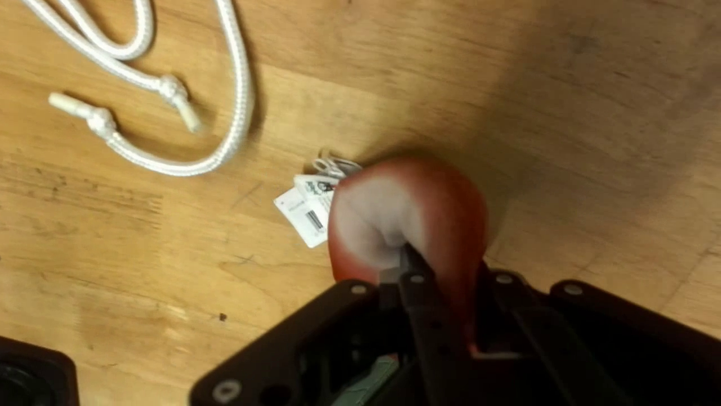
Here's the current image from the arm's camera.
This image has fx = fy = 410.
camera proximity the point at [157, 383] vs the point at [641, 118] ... The point at [641, 118].
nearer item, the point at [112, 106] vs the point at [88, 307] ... The point at [112, 106].
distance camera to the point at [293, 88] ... 18.0 cm.
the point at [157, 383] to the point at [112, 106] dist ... 18.9 cm.
